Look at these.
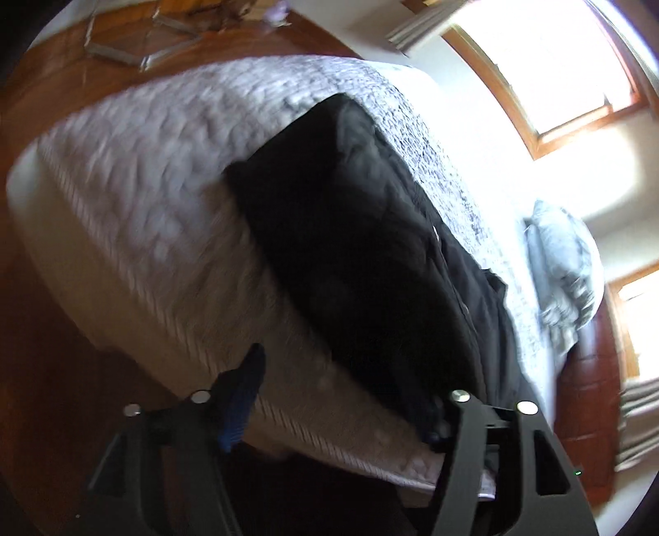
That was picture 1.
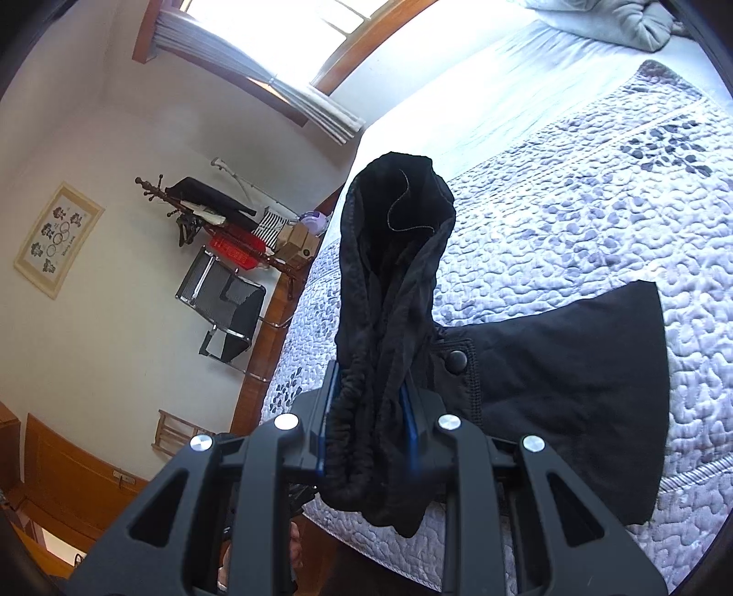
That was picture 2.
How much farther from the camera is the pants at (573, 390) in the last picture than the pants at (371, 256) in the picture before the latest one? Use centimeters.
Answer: 4.6 cm
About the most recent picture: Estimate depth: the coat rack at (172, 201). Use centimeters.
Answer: about 176.2 cm
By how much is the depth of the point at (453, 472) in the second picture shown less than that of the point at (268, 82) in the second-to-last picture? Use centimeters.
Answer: 15.7 cm
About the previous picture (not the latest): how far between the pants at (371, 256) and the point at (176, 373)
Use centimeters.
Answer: about 12.3 cm
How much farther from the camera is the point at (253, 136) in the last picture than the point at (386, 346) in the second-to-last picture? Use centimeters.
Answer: 192.8 cm
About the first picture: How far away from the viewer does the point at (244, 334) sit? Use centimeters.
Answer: about 13.1 cm
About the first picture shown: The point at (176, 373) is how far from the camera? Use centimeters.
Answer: about 10.9 cm
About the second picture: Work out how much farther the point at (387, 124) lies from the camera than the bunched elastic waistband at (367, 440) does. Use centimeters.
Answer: about 111.1 cm
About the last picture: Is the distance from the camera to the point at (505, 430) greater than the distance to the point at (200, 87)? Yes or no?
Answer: no
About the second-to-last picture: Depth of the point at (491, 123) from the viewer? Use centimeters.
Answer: about 141.1 cm
